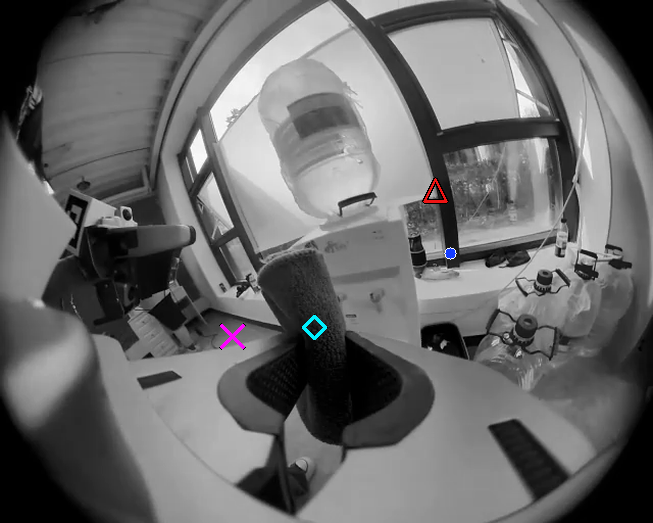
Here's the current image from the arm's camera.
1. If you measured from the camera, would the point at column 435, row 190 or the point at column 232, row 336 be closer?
point at column 435, row 190
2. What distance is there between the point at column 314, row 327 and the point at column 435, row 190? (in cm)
87.6
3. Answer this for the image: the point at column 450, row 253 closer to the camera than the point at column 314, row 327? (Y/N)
N
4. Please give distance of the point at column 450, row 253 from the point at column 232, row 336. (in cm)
234.7
